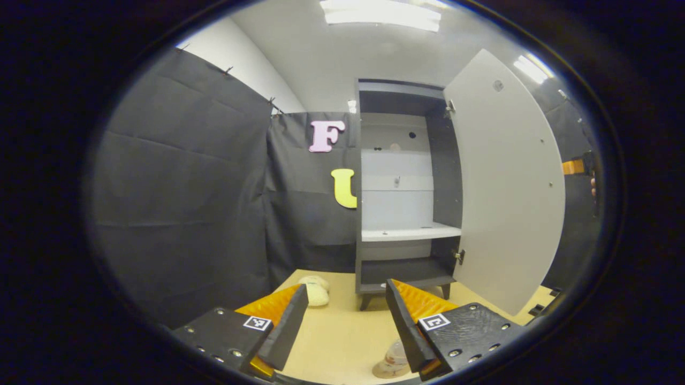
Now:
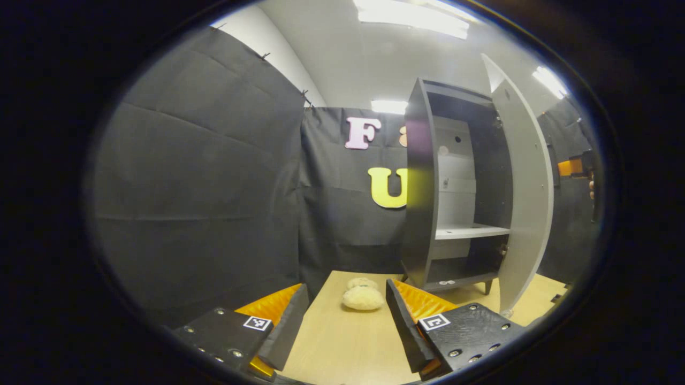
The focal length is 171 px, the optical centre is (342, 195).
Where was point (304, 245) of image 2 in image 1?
[273, 246]
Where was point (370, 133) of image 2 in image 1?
[334, 135]
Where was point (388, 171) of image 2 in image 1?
[351, 172]
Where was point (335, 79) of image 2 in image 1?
[310, 82]
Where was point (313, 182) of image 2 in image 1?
[278, 187]
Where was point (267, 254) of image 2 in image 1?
[240, 256]
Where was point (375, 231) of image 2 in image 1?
[339, 232]
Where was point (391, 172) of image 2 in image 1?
[354, 172]
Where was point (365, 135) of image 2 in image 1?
[328, 138]
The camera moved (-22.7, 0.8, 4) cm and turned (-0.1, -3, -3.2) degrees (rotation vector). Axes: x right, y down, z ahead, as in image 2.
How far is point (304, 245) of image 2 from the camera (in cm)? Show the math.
In image 1: (273, 246)
Lens distortion: too large to triangulate
Estimated depth ≈ 122.8 cm
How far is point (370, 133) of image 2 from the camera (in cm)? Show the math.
In image 1: (334, 135)
Lens distortion: too large to triangulate
Estimated depth ≈ 144.5 cm
